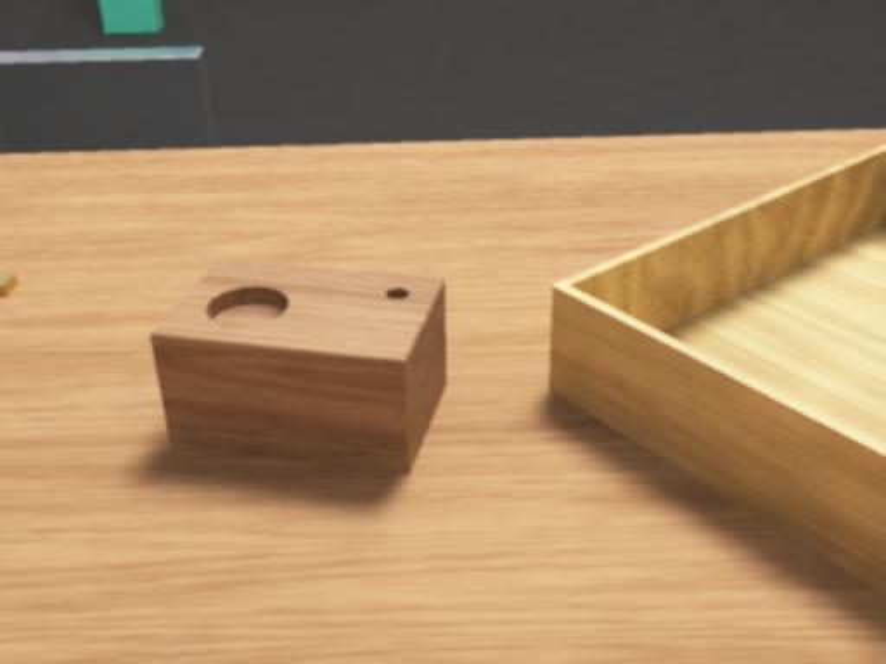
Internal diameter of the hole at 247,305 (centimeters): 2.1 centimetres
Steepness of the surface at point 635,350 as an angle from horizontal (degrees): 90°
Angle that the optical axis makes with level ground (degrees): 31°
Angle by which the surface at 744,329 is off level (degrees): 0°
